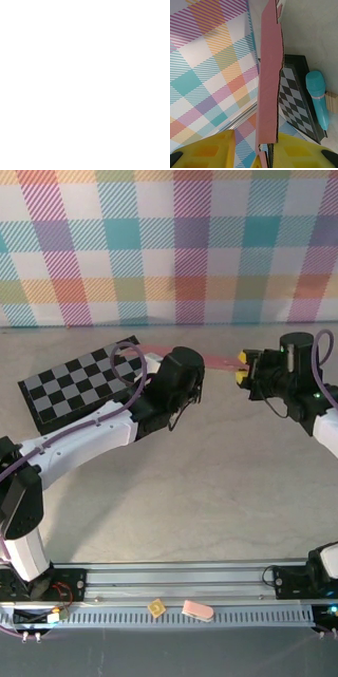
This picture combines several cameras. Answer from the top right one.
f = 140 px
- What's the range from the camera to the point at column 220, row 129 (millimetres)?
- Around 842 mm
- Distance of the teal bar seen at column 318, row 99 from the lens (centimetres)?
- Around 37.6 cm
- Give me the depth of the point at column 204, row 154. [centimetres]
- Around 7.1 cm
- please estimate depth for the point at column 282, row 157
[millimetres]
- Around 61 mm
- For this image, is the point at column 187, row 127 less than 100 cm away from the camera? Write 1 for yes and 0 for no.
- 1
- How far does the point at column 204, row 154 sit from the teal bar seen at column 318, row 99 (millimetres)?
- Around 364 mm
